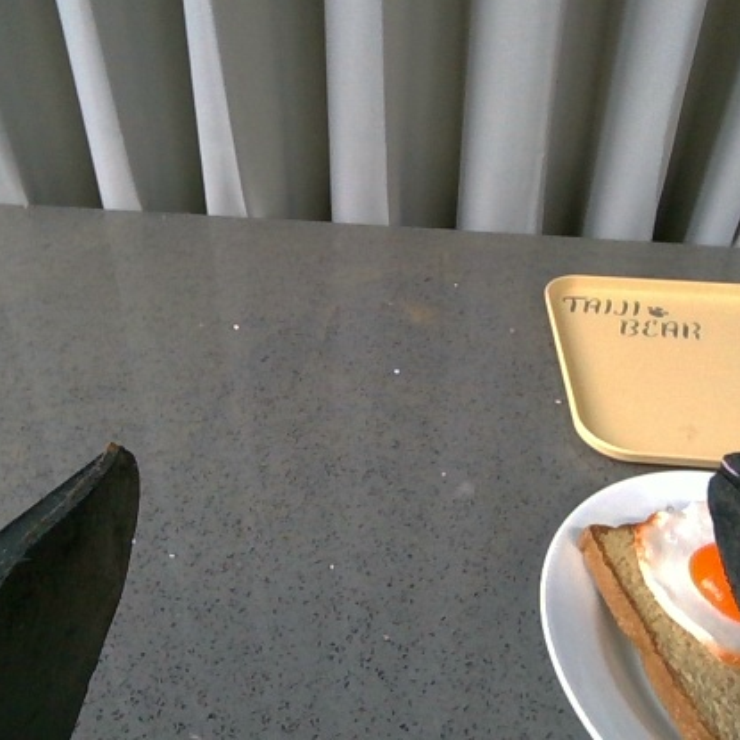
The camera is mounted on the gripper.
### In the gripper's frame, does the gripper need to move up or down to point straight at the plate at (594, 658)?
It's down in the gripper's frame.

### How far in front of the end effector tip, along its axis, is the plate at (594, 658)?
Approx. 11 cm.

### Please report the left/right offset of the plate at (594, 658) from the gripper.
Maybe 10 cm right.

